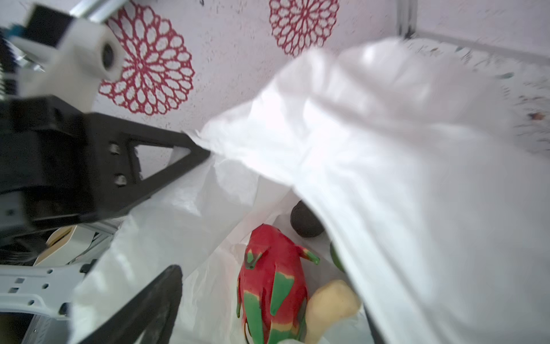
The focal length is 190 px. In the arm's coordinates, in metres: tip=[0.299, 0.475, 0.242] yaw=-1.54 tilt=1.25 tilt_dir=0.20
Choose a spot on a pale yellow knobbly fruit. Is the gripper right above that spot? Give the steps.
Pale yellow knobbly fruit: pixel (330, 307)
Spot straight below the gripper: (341, 318)
Offset right in the image ≈ -0.009 m
Offset up in the image ≈ 0.009 m
Image right, in the arm's axes = (cos(yaw), sin(yaw)) = (cos(-1.54), sin(-1.54)) = (0.031, -1.000)
Image up, in the arm's axes = (-sin(yaw), cos(yaw)) = (1.000, 0.031)
Move = offset right × image right + offset up × image up = -0.009 × (0.031, -1.000) + 0.009 × (1.000, 0.031) = (0.009, 0.009) m
Target = tip + move = (0.299, 0.475) + (0.009, 0.009) = (0.308, 0.484) m
Length of the move = √(0.009² + 0.009²) = 0.013 m
Lined up (within 0.02 m)? 0.013 < 0.02, so yes
